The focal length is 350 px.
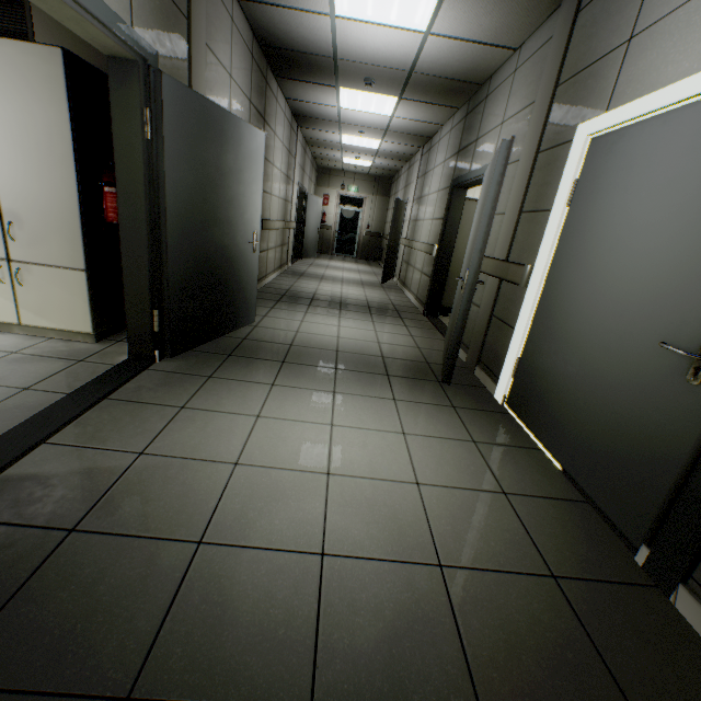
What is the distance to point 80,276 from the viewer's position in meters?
2.85

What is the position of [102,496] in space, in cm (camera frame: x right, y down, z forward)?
(-111, 65, 157)

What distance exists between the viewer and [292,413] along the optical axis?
246 centimetres

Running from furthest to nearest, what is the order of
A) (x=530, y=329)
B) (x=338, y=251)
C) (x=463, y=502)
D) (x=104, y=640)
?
1. (x=338, y=251)
2. (x=530, y=329)
3. (x=463, y=502)
4. (x=104, y=640)

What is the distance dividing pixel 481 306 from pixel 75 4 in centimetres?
363

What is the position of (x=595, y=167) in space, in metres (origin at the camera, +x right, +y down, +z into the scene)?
(1.60, -1.20, 2.30)

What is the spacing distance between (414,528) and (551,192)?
8.89 ft

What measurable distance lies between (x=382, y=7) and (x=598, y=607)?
4.80 metres

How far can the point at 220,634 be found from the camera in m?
1.13

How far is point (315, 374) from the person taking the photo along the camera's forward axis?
3152 millimetres

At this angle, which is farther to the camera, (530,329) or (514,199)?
(514,199)

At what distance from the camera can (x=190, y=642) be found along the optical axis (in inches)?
43.1

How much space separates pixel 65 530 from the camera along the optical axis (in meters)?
1.39

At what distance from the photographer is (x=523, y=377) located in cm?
282

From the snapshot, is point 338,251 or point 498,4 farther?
point 338,251

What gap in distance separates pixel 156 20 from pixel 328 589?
3467 millimetres

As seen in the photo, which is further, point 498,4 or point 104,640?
point 498,4

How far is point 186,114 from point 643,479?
3602 mm

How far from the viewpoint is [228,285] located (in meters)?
3.54

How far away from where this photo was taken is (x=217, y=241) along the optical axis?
3219mm

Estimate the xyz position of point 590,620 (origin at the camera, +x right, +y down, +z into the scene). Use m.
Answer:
(0.93, 1.04, 1.35)

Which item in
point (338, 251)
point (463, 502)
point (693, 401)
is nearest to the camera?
point (693, 401)

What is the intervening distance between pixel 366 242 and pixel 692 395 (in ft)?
46.8
